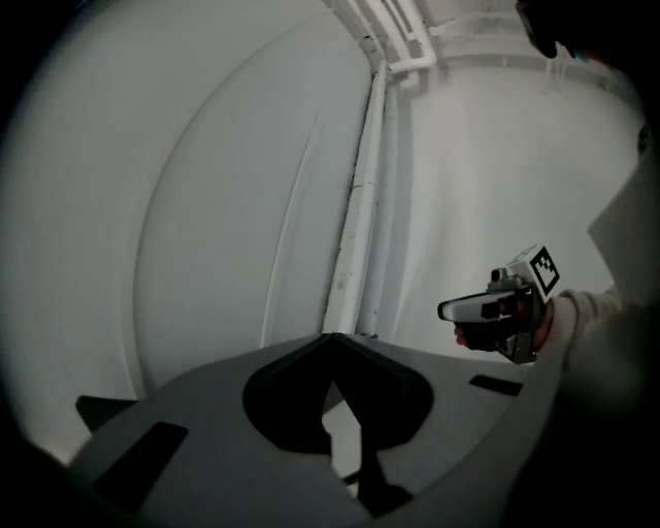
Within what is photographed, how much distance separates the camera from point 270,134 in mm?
305

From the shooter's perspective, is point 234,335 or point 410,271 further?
point 410,271

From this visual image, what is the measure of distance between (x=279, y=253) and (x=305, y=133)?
0.366 metres

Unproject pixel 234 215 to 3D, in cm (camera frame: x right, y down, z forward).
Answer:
(-20.0, -10.0, 28.5)

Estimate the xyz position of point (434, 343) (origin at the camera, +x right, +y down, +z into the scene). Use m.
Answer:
(0.580, 0.455, 0.720)

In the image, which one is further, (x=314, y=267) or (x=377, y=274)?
(x=377, y=274)

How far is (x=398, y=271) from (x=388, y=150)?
0.730 meters

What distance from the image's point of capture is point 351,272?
0.505m

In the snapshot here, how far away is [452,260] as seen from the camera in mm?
746

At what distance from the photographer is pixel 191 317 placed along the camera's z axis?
233 mm

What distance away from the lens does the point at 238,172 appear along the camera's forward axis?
27.3cm

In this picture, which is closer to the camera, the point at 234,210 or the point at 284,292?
the point at 234,210

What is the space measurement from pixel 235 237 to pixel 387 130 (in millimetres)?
1093

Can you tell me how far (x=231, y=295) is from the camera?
0.981ft

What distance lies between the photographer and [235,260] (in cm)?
30.0

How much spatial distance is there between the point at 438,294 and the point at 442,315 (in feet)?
2.448

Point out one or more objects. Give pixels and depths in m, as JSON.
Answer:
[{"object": "vertical pipe", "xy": [355, 205], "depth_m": 0.549}]

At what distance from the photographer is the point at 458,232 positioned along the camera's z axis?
743mm
